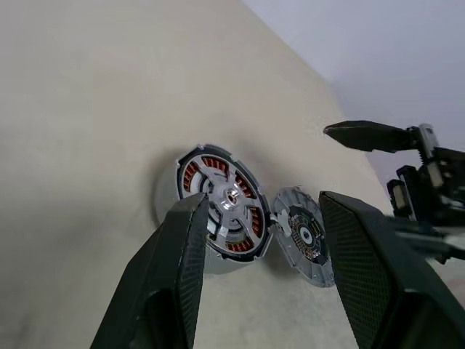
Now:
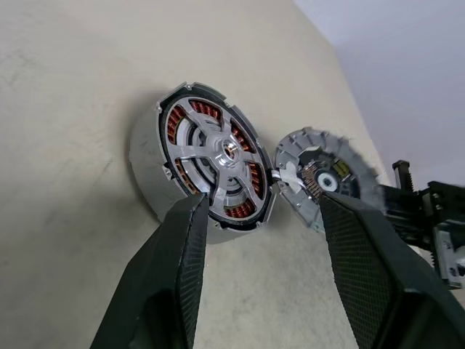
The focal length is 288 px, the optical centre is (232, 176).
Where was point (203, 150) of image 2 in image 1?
[211, 197]
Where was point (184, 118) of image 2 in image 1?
[197, 172]
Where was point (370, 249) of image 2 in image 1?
on the gripper
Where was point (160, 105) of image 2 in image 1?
[179, 161]
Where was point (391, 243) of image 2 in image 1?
on the gripper
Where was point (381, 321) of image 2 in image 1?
on the gripper
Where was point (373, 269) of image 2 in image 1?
on the gripper
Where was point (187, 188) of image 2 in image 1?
hidden
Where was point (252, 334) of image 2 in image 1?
out of view
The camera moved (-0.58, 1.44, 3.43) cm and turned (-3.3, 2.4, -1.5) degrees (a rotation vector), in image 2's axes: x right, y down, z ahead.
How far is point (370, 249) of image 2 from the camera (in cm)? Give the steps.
Match in image 1: it moves with the camera, so can't triangulate
Depth ~ 6.7 cm
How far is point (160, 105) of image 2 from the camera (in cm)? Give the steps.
Match in image 1: (179, 161)
Lens distortion: small
Without the rotation = (179, 161) rotated by (3.3, -2.4, 1.5) degrees = (167, 143)
Shift in y = 143 - 105 = 38 px
Pixels from centre = 143 - 176 = -33 px
Depth = (focal length * move down - pixels from centre * move ahead) / shift = (288 * 1.44 - (-33) * 3.43) / 38 = (414.72 - (-113.19)) / 38 = 527.91 / 38 = 13.9 cm
